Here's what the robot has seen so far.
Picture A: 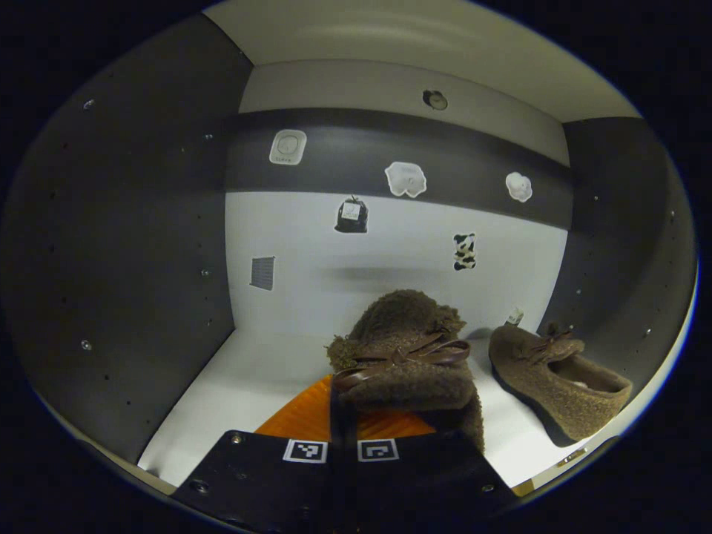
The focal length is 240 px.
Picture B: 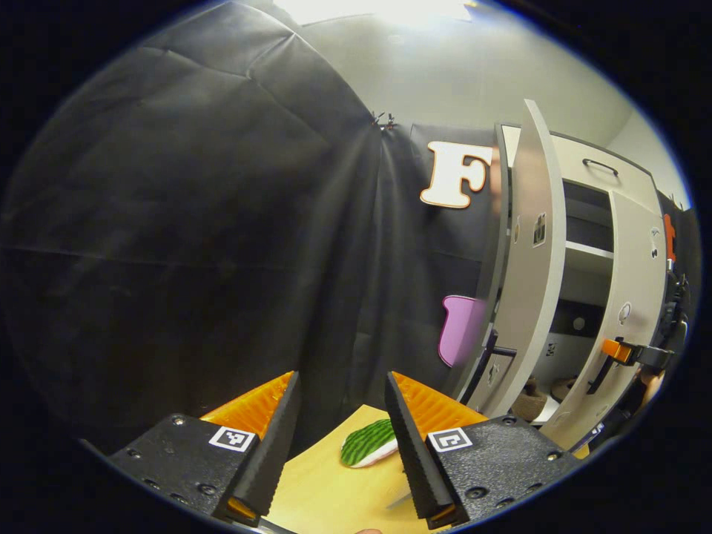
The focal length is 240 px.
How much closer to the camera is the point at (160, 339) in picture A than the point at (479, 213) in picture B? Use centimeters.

58.8

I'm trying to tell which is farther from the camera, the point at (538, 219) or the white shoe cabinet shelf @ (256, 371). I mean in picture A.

point at (538, 219)

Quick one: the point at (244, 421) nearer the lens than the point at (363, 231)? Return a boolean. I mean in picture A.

True

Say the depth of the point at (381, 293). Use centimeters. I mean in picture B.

85.8

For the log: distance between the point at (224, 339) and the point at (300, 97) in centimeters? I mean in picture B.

59.7

